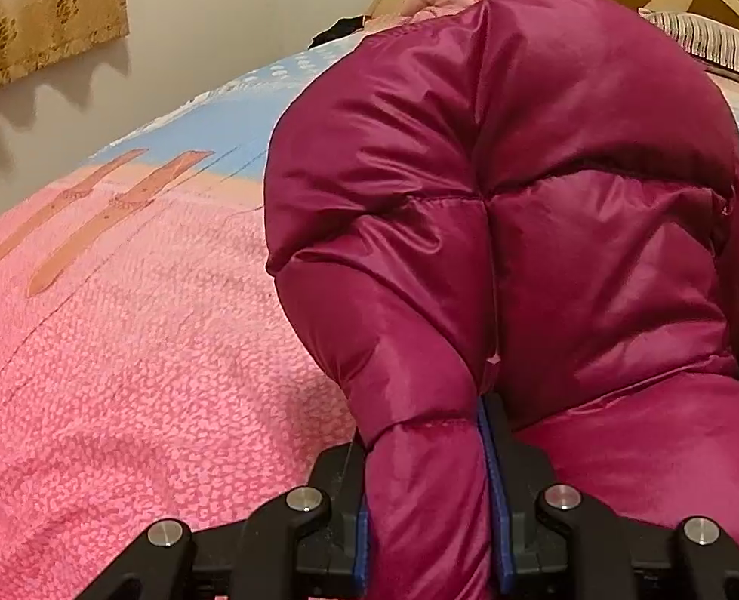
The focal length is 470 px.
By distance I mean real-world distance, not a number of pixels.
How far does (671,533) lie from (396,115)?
0.378 feet

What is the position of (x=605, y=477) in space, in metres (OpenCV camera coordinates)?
(0.053, 0.042, 0.093)

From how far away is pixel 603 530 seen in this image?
0.204 ft

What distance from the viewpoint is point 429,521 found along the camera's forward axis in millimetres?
77

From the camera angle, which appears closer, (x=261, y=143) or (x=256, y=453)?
(x=256, y=453)

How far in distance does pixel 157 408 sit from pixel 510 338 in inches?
7.96

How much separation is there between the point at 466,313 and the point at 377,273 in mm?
23

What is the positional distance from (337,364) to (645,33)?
13.7 centimetres

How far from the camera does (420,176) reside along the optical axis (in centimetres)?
11.5

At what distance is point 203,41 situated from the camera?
59.13 inches

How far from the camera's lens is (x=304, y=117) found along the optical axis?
131 mm

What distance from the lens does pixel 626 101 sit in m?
0.109

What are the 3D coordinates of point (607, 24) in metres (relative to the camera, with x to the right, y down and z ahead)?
(0.070, -0.084, 0.110)

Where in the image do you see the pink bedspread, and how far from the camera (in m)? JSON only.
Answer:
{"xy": [83, 372], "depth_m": 0.259}

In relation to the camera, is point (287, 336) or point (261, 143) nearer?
point (287, 336)

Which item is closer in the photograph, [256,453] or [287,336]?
[256,453]

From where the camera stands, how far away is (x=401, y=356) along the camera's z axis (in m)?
0.099

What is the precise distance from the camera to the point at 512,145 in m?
0.116
